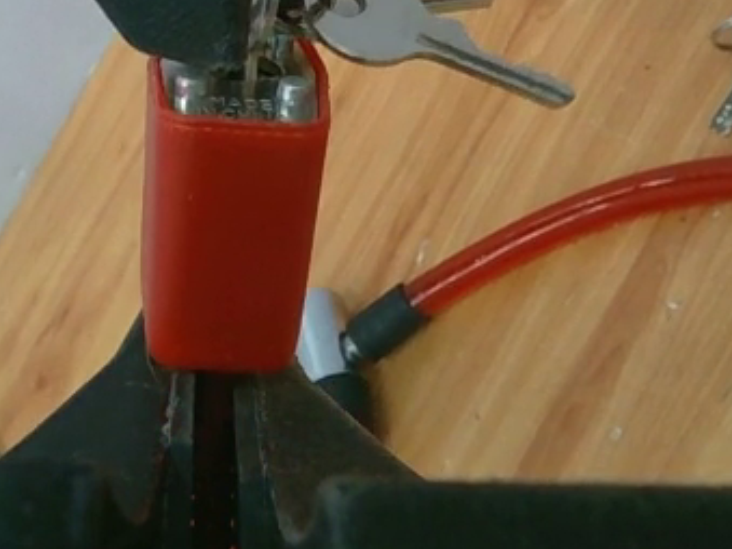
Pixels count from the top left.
more distant of the point at column 91, row 314 / the point at column 577, row 61: The point at column 91, row 314
more distant of the point at column 452, row 547 / the point at column 378, row 238: The point at column 378, row 238
more distant of the point at column 551, row 353 / the point at column 109, row 59: The point at column 109, row 59
the point at column 726, row 275 camera distance: 28 cm
straight-line distance the point at column 91, row 314 to the point at column 551, row 353: 28 cm
3D distance between the point at column 577, row 61 and the point at column 109, row 59: 36 cm
